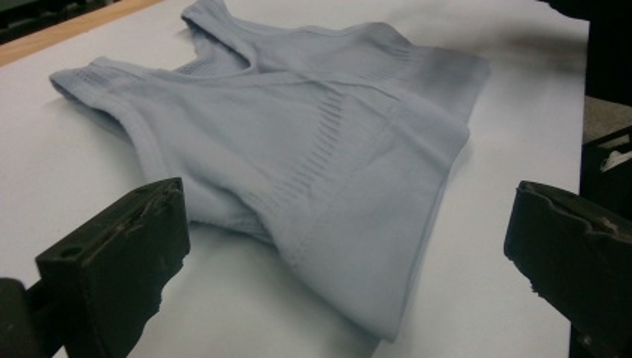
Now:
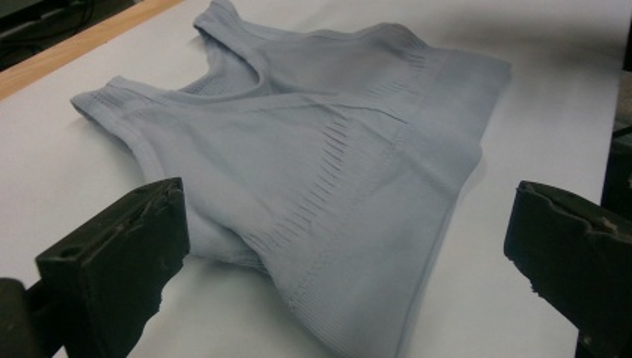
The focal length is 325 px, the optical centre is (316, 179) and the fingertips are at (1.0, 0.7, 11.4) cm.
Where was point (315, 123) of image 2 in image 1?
[310, 98]
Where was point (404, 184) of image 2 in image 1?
[399, 155]
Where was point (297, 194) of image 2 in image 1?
[294, 161]
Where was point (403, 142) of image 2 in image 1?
[396, 117]
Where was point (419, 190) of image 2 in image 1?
[414, 162]
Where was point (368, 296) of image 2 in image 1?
[370, 256]
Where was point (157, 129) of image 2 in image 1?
[146, 101]
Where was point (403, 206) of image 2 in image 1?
[399, 176]
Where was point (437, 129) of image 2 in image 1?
[428, 108]
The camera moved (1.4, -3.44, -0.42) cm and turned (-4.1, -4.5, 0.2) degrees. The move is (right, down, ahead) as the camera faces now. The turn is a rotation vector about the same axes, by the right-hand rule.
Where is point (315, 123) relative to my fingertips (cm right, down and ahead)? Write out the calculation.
Same point in image 1: (310, 98)
Lens distortion: small
Without the rotation = (310, 98) rotated by (4.1, 4.5, -0.2) degrees = (335, 73)
Parallax in y = 73 - 123 = -50 px
Pixels from centre = 73 - 179 = -106 px
Depth = (focal length * move down - pixels from centre * move ahead) / parallax = (325 * (-3.44) - (-106) * (-0.42)) / (-50) = (-1118 - 44.52) / (-50) = -1162.52 / (-50) = 23.3 cm
Right of the camera = (x - centre x) * depth / focal length = (315 - 316) * 23.3 / 325 = -0.1 cm
Down from the camera = (y - centre y) * depth / focal length = (123 - 179) * 23.3 / 325 = -4.0 cm
From the fingertips = (right, down, depth) - fingertips = (-0.1, -4.0, 23.3) - (1.0, 0.7, 11.4) = (-1.1, -4.7, 11.9) cm
Between the fingers? no
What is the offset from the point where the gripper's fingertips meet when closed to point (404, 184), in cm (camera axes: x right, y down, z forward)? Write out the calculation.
Same point in image 1: (399, 155)
Lens distortion: small
Without the rotation = (399, 155) rotated by (4.1, 4.5, -0.2) degrees = (427, 130)
Parallax in y = 130 - 184 = -54 px
Pixels from centre = 130 - 179 = -49 px
Depth = (focal length * move down - pixels from centre * move ahead) / parallax = (325 * (-3.44) - (-49) * (-0.42)) / (-54) = (-1118 - 20.58) / (-54) = -1138.58 / (-54) = 21.1 cm
Right of the camera = (x - centre x) * depth / focal length = (404 - 316) * 21.1 / 325 = 5.7 cm
Down from the camera = (y - centre y) * depth / focal length = (184 - 179) * 21.1 / 325 = 0.3 cm
From the fingertips = (right, down, depth) - fingertips = (5.7, 0.3, 21.1) - (1.0, 0.7, 11.4) = (4.7, -0.4, 9.7) cm
Between the fingers? no
